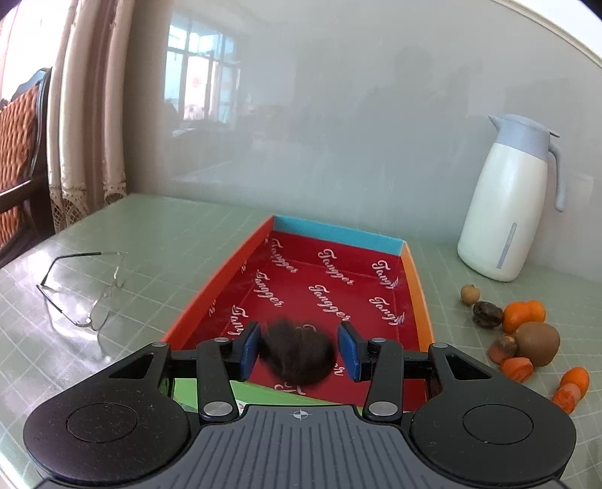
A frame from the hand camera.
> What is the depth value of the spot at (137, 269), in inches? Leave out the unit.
11.7
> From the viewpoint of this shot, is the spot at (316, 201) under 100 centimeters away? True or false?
True
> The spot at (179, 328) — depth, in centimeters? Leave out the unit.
16.0
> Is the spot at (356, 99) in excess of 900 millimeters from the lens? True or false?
False
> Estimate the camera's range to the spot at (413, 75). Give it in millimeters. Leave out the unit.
380
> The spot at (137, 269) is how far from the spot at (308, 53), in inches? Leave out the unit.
17.5
